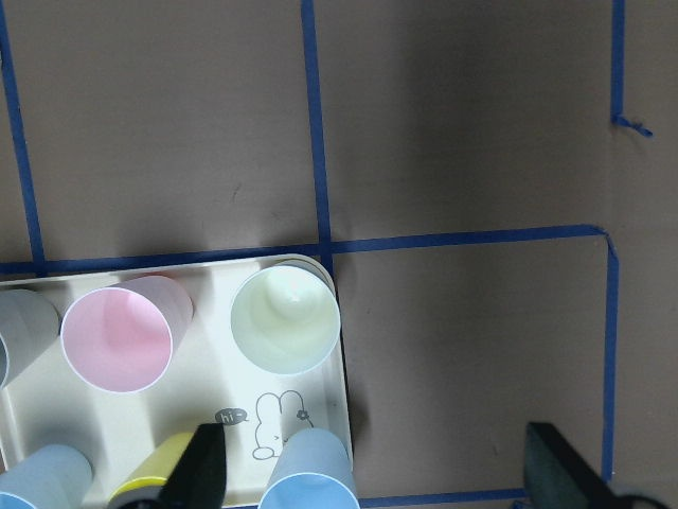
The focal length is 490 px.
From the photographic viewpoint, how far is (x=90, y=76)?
0.387 meters

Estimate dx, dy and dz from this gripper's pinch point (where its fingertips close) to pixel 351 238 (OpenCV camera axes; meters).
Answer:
(-0.004, -0.073, 0.250)

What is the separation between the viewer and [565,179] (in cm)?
40.2

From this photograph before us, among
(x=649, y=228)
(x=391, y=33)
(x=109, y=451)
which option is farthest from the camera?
(x=109, y=451)

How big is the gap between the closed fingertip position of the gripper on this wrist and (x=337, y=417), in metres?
0.290

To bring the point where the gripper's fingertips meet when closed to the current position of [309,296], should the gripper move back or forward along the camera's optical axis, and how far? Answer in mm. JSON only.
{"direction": "forward", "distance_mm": 256}

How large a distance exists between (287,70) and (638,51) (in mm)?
276

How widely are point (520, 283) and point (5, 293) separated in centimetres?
41.7

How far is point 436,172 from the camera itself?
0.401 m

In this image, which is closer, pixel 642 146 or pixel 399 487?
pixel 642 146

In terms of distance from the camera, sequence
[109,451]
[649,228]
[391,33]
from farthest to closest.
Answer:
[109,451], [649,228], [391,33]

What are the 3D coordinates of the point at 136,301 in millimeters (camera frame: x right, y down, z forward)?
(-171, 38, 410)

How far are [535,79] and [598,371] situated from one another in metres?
0.256

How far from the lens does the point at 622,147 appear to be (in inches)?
15.63

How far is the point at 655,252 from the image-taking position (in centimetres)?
41.2

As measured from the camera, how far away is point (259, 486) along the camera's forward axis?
0.451 m

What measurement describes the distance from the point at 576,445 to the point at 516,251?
19.0cm

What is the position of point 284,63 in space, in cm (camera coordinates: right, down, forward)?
(-4.5, -15.2, 38.5)

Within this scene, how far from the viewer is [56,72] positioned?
15.21 inches

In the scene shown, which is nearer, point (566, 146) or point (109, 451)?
point (566, 146)

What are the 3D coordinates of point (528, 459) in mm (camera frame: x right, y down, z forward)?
(55, 59, 144)

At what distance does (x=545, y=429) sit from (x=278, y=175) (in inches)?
12.10

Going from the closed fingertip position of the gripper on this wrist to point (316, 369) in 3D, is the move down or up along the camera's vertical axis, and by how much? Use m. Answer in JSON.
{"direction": "down", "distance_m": 0.041}

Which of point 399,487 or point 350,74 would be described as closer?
point 350,74

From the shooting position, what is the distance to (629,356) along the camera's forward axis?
0.429 metres

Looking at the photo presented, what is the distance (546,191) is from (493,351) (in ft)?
0.469

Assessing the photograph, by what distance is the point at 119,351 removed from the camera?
38.0 cm
